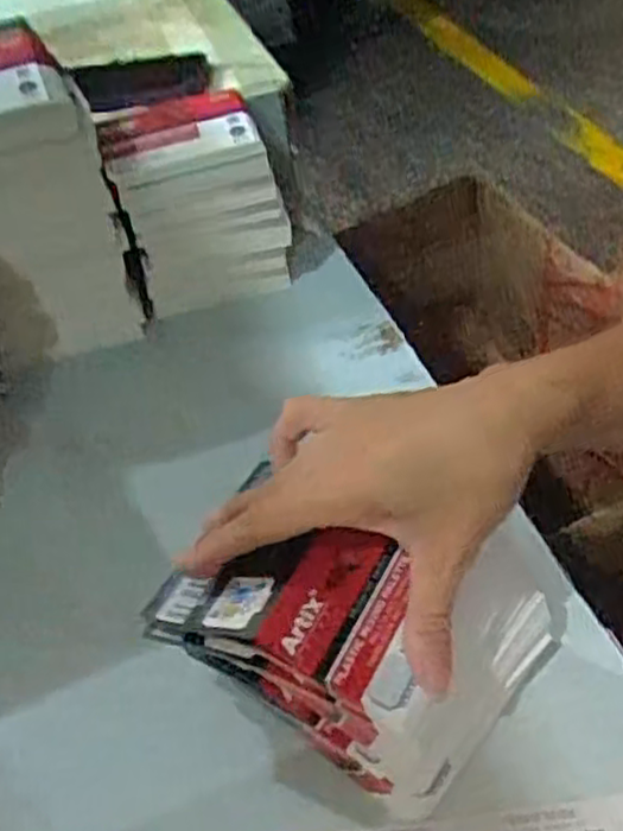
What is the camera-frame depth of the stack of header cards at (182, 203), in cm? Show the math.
Edges: (172, 99), (221, 303)
True span across the view ~ 15.0 cm
Apparent span = sqrt((221 - 172)**2 + (303 - 99)**2) = 210 px
Focal length ~ 870 px
Depth = focal length * true span / apparent span = 870 * 15.0 / 210 = 62.1 cm
